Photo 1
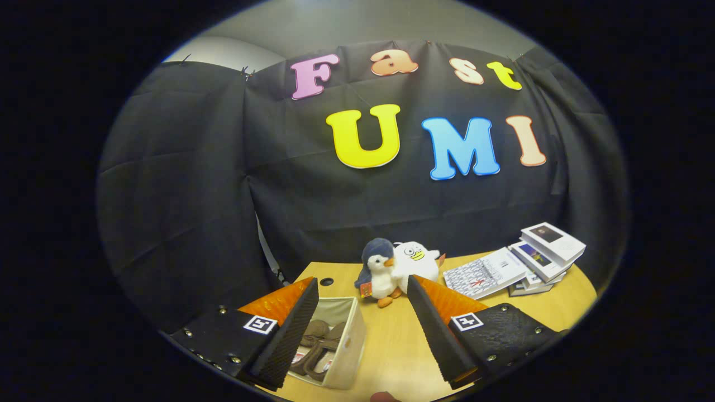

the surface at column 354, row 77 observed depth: 0.655 m
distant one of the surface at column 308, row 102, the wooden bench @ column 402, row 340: the surface at column 308, row 102
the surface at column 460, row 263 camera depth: 0.571 m
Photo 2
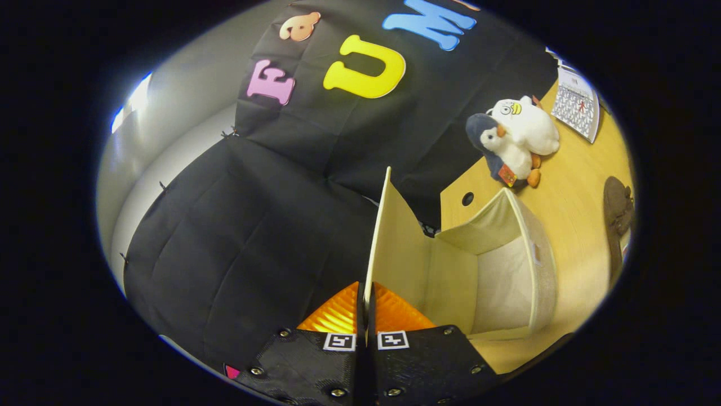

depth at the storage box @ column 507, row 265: 0.288 m
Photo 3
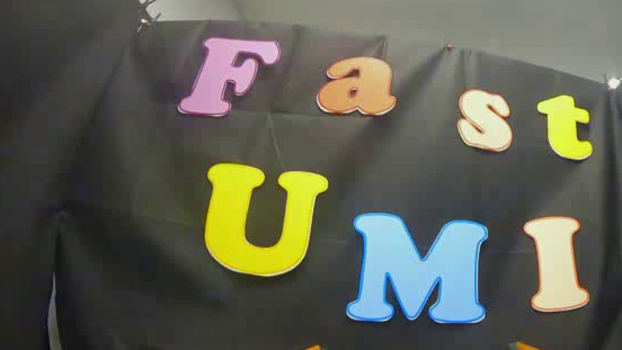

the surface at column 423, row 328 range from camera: 0.795 m
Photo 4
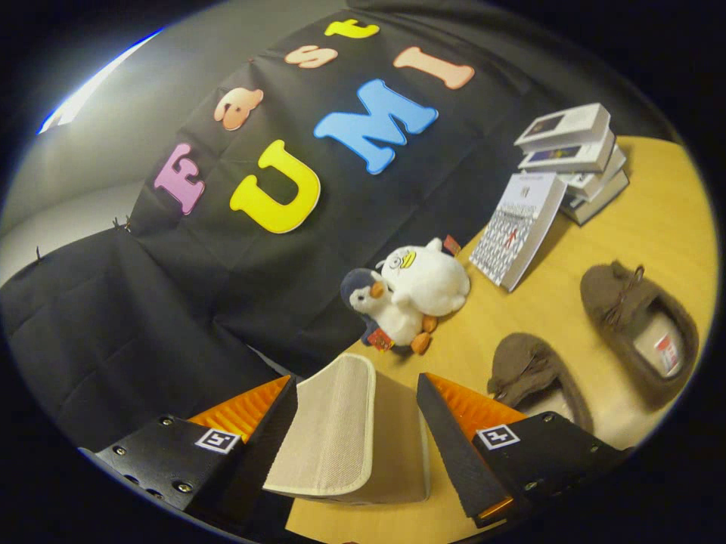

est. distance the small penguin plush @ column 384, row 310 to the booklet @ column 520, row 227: 0.323 m
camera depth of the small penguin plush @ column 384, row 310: 0.489 m
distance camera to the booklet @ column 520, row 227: 0.379 m
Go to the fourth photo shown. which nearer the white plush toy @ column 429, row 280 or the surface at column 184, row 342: the white plush toy @ column 429, row 280
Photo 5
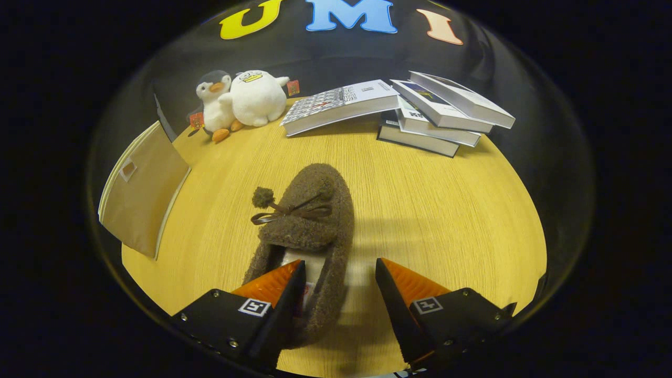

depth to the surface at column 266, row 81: 0.310 m
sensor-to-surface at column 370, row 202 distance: 0.224 m
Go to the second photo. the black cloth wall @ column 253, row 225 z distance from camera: 0.651 m
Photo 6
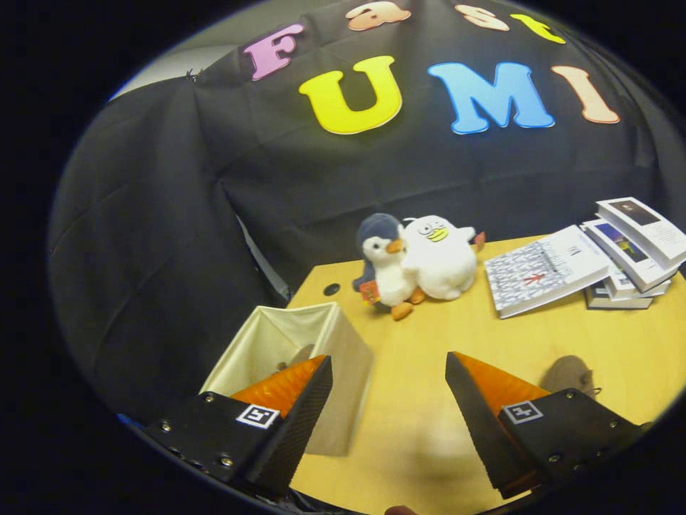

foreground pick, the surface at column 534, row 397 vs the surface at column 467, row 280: the surface at column 534, row 397
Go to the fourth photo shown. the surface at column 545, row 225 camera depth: 0.330 m
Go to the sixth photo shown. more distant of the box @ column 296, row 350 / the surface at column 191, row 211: the surface at column 191, row 211
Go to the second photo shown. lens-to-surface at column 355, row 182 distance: 0.910 m
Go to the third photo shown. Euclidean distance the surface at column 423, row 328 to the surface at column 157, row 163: 0.871 m
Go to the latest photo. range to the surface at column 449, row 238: 0.424 m
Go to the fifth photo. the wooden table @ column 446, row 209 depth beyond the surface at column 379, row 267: 0.069 m
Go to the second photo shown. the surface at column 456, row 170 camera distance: 0.712 m
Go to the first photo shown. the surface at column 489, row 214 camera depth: 0.706 m
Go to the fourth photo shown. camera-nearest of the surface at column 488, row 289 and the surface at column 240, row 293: the surface at column 488, row 289
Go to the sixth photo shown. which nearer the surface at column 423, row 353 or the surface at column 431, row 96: the surface at column 423, row 353
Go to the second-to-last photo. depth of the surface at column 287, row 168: 0.271 m
